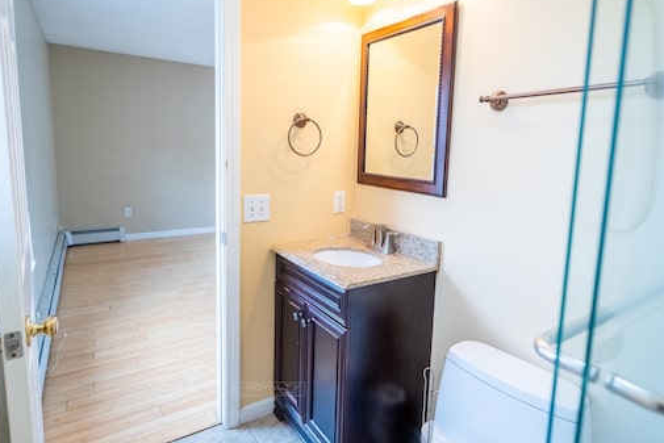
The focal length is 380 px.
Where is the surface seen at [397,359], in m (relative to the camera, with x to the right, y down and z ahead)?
(0.28, 0.57, 1.63)

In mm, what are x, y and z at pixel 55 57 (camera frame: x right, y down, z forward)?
(-3179, -1911, 4469)

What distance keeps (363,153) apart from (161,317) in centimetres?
217

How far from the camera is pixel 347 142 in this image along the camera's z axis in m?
2.05

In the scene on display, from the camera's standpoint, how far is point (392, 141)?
184 centimetres

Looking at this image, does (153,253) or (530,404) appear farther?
(153,253)

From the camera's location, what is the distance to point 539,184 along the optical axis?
1259mm

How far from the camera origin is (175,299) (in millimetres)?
3488

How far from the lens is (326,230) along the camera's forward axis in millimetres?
2091

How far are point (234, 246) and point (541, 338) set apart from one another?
1.45 meters

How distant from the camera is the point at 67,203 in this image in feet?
15.9

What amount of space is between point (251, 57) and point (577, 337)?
1.63 metres

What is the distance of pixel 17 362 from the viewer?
866mm

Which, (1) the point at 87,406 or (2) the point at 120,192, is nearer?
(1) the point at 87,406

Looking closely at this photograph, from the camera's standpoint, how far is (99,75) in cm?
473

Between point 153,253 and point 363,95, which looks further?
point 153,253

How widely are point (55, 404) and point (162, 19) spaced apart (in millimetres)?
2934

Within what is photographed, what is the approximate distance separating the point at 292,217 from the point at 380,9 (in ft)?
3.72

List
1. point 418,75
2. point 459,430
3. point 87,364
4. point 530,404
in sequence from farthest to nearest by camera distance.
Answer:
1. point 87,364
2. point 418,75
3. point 459,430
4. point 530,404

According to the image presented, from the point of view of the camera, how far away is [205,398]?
7.23 feet

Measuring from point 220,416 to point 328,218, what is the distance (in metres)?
1.13

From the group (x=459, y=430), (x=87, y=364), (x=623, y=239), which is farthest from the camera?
(x=87, y=364)

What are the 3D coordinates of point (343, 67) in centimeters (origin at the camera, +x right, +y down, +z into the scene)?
(7, -81, 195)
